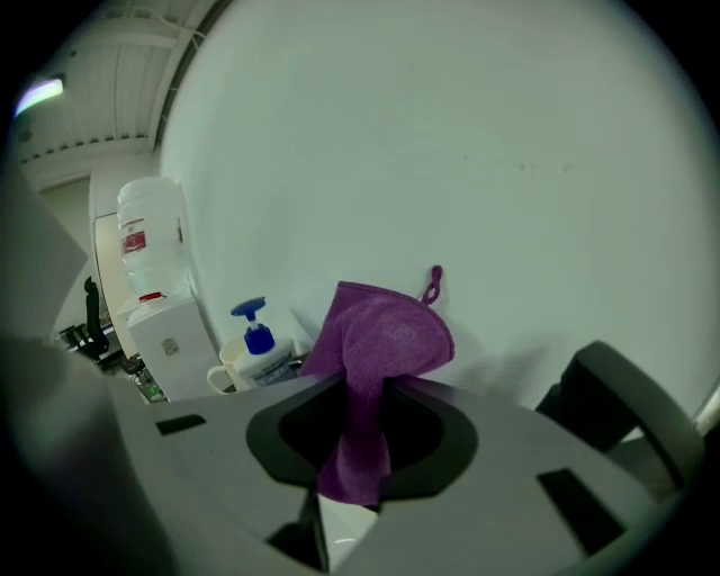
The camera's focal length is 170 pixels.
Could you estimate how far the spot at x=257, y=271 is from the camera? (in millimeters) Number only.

234

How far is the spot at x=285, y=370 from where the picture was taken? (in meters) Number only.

0.181

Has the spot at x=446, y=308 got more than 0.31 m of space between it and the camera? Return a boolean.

false

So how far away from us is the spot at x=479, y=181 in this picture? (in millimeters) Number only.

91

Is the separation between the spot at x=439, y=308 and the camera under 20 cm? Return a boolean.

true

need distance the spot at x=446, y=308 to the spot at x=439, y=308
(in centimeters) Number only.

0.5

